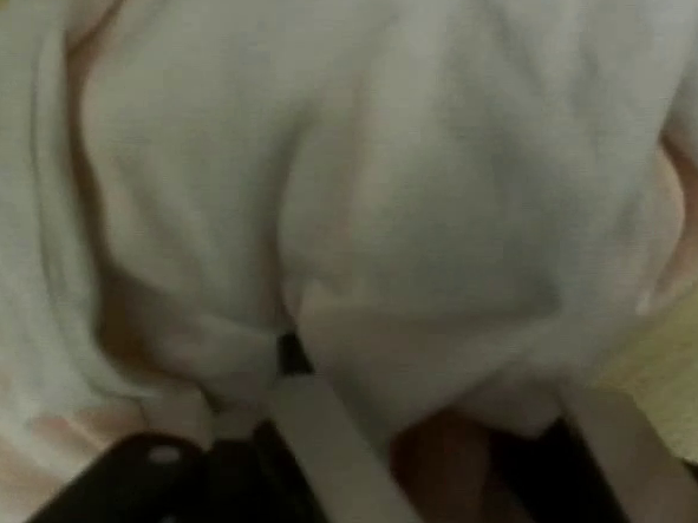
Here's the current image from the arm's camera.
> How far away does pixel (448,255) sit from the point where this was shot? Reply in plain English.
Looks like 13.1 cm.
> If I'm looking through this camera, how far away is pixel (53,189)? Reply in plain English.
Around 13.3 cm.
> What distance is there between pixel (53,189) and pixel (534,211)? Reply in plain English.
roughly 7.3 cm
